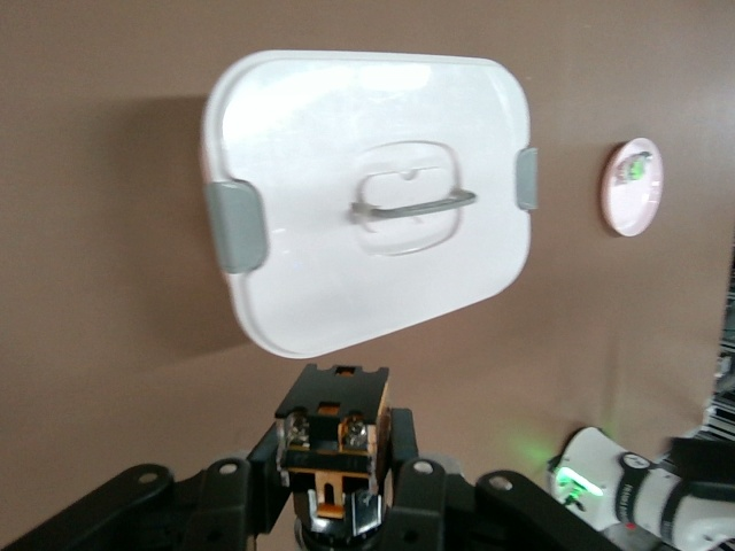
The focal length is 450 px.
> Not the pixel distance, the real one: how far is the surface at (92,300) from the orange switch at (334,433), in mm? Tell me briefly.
376 millimeters or so.
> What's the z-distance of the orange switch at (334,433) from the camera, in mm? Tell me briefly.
Depth: 123 millimeters.
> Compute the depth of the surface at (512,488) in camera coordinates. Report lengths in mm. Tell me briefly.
The camera is 106 millimeters from the surface at (512,488).
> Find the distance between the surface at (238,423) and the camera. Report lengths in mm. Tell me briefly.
Estimated at 505 millimeters.
